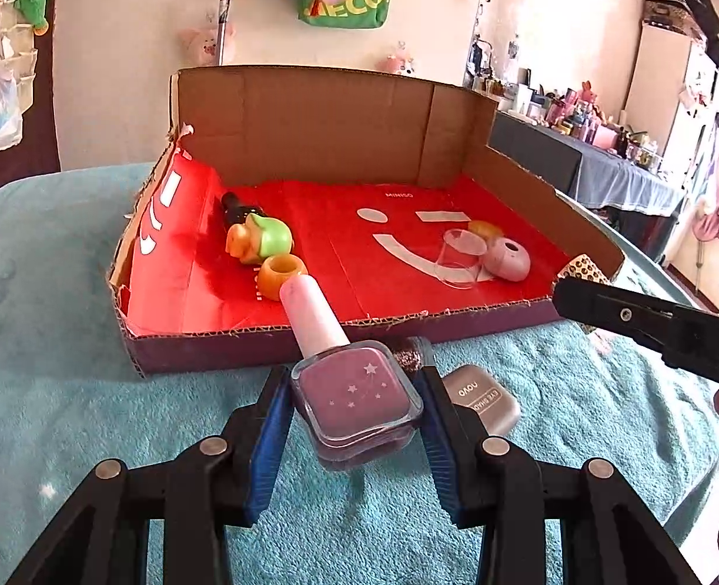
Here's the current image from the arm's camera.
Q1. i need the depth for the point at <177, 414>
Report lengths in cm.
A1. 16.2

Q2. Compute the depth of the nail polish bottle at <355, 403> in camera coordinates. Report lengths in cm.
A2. 10.1

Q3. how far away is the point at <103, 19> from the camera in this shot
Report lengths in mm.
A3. 773

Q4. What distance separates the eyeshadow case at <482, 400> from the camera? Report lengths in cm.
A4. 18.0

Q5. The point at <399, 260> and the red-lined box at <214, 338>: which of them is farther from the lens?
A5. point at <399, 260>

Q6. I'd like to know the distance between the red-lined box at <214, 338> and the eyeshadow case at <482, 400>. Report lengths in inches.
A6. 5.5

